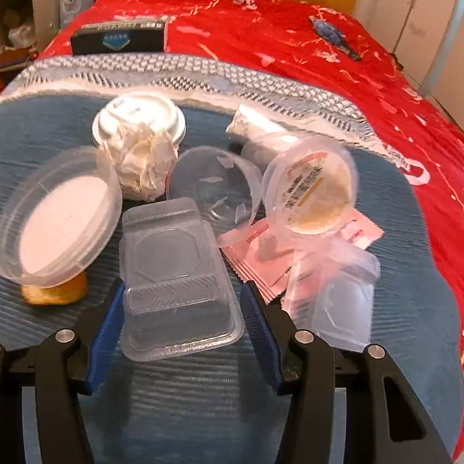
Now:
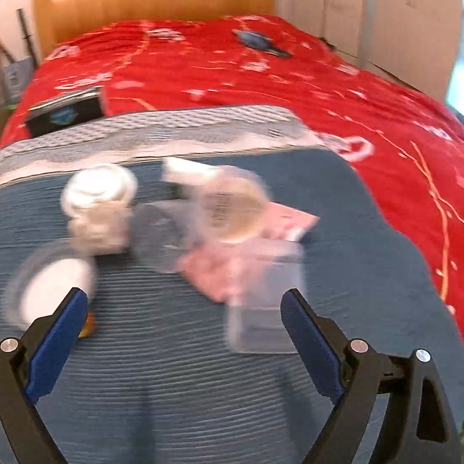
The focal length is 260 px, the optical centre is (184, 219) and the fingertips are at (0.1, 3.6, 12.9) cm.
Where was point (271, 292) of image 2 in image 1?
[336, 308]
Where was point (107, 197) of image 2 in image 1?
[150, 130]
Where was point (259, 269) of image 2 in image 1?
[327, 276]
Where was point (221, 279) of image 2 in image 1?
[276, 275]
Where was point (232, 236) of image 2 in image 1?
[301, 224]
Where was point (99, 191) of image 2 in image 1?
[141, 121]
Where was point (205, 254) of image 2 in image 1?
[264, 237]
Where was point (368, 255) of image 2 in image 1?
[417, 292]
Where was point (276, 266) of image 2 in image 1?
[346, 278]
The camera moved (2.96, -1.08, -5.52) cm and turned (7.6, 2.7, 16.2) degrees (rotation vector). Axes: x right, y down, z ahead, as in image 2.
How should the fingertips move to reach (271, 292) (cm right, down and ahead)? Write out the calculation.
Same point in image 1: (336, 308)
Lens distortion: too large to triangulate
Estimated depth ≈ 16.6 cm
Right of the camera ≈ 5.9 cm
Down from the camera ≈ 5.0 cm
Offset = (right, down, depth) - fingertips = (5.9, 5.0, 16.6) - (0.1, 3.6, 12.9) = (5.8, 1.4, 3.7) cm
Would closing now pinch that exact spot? no
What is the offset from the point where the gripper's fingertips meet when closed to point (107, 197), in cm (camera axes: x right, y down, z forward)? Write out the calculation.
Same point in image 1: (150, 130)
Lens distortion: too large to triangulate
Estimated depth ≈ 28.2 cm
Right of the camera ≈ -8.7 cm
Down from the camera ≈ -2.5 cm
Offset = (right, down, depth) - fingertips = (-8.7, -2.5, 28.2) - (0.1, 3.6, 12.9) = (-8.8, -6.1, 15.3) cm
Would closing now pinch that exact spot? no
